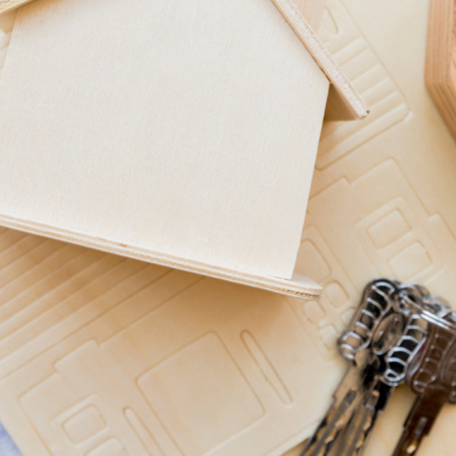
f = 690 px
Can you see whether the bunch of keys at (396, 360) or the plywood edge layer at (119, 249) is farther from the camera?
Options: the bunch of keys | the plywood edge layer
the bunch of keys
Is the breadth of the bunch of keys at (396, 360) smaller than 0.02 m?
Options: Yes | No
No
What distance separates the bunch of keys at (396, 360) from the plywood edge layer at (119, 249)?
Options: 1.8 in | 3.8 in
3.8 in
